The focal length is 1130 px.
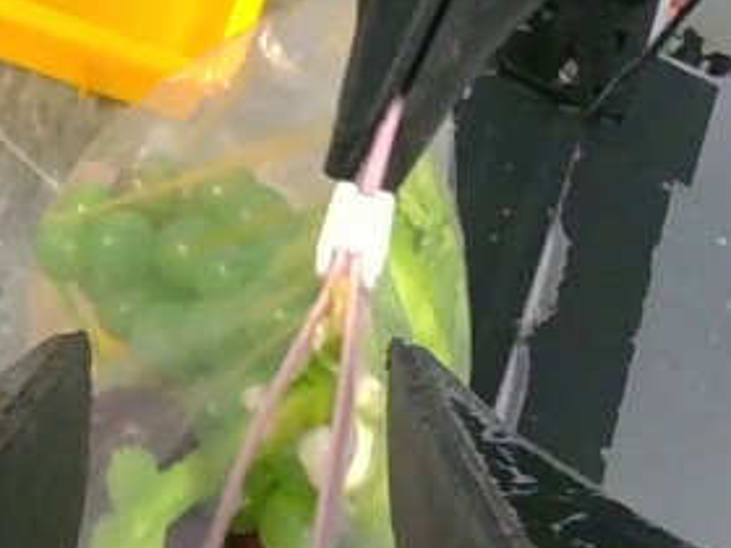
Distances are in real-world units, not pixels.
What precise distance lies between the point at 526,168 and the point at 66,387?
0.436 metres

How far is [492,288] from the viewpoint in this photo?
0.521 m

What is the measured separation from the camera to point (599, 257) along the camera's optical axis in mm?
540

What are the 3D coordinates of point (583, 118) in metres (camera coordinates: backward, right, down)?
(-0.568, 0.107, -0.078)

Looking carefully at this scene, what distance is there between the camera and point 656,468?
1.672 ft

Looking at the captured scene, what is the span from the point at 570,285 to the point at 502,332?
0.043 m

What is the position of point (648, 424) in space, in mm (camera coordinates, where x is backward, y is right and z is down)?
(-516, 126, 67)

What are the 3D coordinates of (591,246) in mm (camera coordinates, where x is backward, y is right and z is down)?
(-542, 106, -13)

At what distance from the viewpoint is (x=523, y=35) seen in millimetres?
566

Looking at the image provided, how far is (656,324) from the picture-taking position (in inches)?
21.11

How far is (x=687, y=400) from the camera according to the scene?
52.6 centimetres

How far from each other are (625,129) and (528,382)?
0.148 m

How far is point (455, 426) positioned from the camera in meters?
0.110

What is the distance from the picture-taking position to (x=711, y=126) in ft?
1.928

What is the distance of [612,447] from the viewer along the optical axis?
0.506 meters
